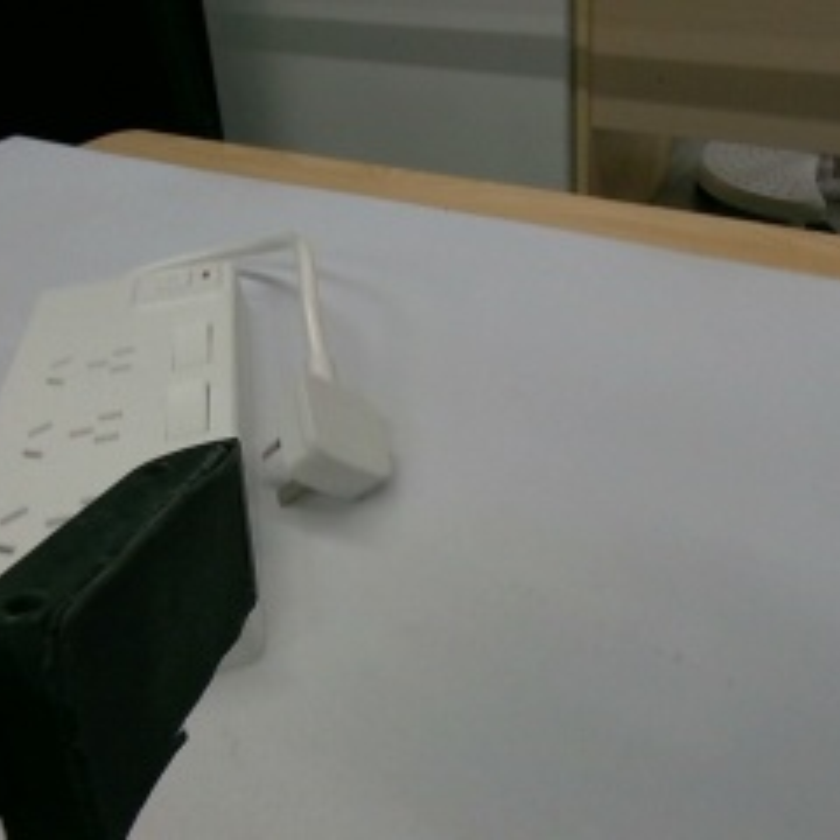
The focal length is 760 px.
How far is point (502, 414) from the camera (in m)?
0.293
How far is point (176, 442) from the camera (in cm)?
25.0
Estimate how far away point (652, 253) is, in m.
0.394
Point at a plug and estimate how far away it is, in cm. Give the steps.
Pixel: (330, 460)
Opposite edges: (319, 378), (331, 496)
Size in pixels = √((331 − 319)² + (496 − 378)²) = 119 px
Physical size ≈ 4.0 cm
Depth = focal length × physical size / size in pixels = 760 × 4.0 / 119 = 25.5 cm
